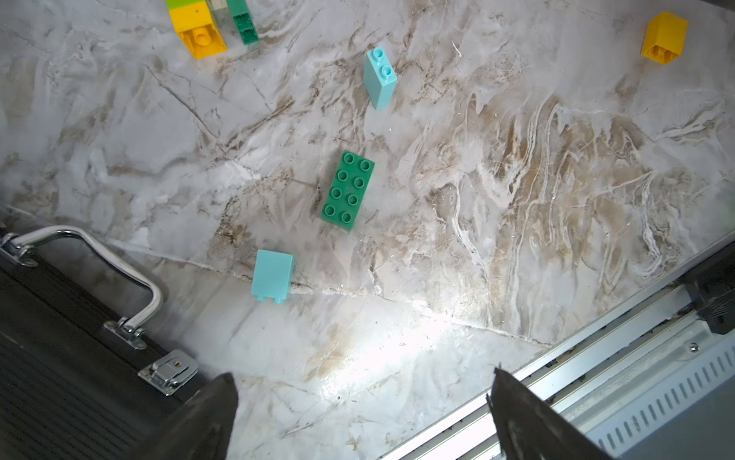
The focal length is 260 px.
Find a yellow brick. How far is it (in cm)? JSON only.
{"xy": [195, 26], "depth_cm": 22.0}
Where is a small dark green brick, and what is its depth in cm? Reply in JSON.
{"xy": [345, 194], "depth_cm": 24.0}
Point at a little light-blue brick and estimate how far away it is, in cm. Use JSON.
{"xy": [379, 75], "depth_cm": 22.9}
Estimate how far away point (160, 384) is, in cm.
19.3
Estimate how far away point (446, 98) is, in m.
0.273
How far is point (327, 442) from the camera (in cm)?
24.4
